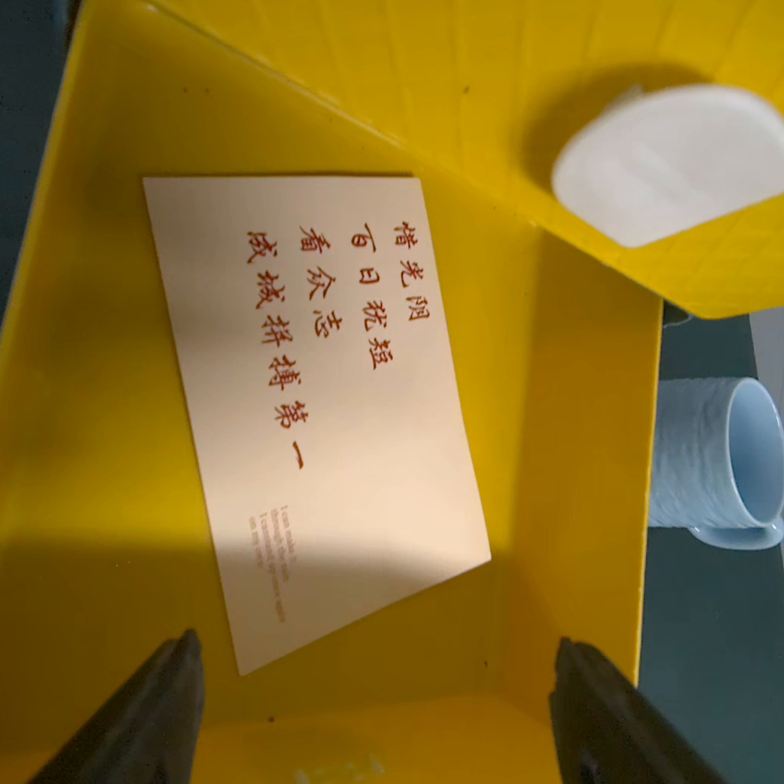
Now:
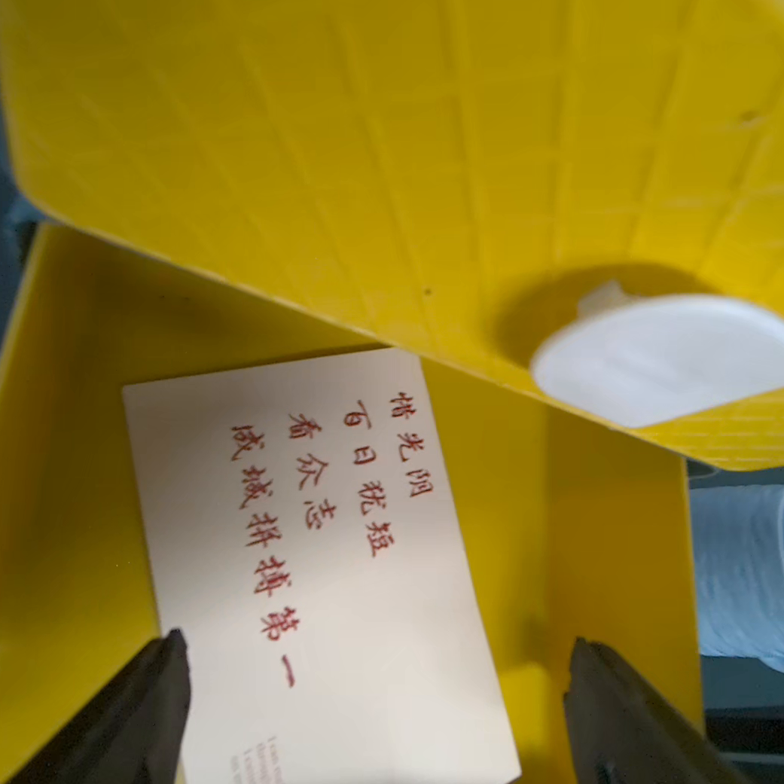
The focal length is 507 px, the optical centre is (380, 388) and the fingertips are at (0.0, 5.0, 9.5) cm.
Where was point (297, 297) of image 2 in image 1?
[339, 92]
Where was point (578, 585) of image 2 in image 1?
[551, 423]
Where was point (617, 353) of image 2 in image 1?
[634, 152]
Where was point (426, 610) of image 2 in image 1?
[419, 421]
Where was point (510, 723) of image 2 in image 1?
[485, 520]
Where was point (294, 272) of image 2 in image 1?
[343, 60]
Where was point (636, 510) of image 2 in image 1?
[610, 361]
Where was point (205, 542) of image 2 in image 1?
[224, 336]
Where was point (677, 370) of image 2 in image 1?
[684, 174]
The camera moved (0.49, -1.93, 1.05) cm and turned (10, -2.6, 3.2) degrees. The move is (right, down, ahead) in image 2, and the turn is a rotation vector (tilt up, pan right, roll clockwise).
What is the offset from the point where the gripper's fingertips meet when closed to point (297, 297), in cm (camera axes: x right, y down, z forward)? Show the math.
Match in image 1: (339, 92)
Lens distortion: small, but non-square pixels can throw off triangulation
Depth ~ 8.2 cm
Right of the camera = (x - centre x) * depth / focal length = (297 - 380) * 8.2 / 507 = -1.3 cm
Down from the camera = (y - centre y) * depth / focal length = (297 - 388) * 8.2 / 507 = -1.5 cm
Offset = (right, down, depth) - fingertips = (-1.3, -1.5, 8.2) - (0.0, 5.0, 9.5) = (-1.3, -6.5, -1.3) cm
Would the fingertips close on that exact spot? no
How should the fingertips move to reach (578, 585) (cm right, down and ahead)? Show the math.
Match in image 1: (551, 423)
Lens distortion: small, but non-square pixels can throw off triangulation
Depth ~ 17.4 cm
Right of the camera ~ 6.8 cm
Down from the camera ~ 6.4 cm
Offset = (right, down, depth) - fingertips = (6.8, 6.4, 17.4) - (0.0, 5.0, 9.5) = (6.8, 1.4, 7.9) cm
Would the fingertips close on that exact spot? no
